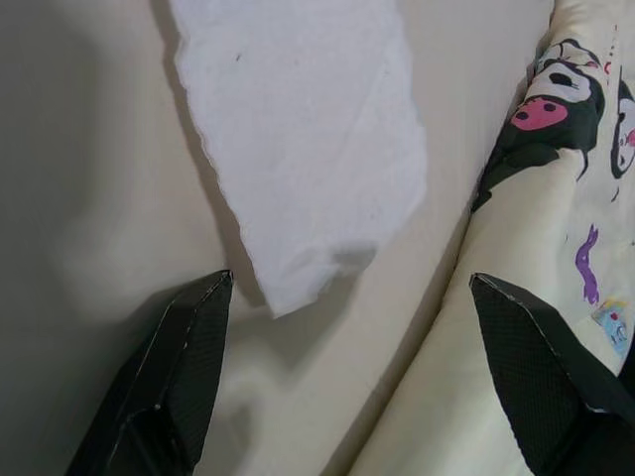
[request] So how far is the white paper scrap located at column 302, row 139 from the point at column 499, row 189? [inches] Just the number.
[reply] 8.3
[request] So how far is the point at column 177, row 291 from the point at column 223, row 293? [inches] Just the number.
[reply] 0.4
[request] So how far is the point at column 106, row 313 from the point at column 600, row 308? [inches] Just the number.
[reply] 26.0
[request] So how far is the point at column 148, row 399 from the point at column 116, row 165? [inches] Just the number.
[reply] 1.7
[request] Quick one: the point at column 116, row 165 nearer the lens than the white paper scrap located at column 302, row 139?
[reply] Yes.
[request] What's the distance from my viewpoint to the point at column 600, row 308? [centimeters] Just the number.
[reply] 56.6
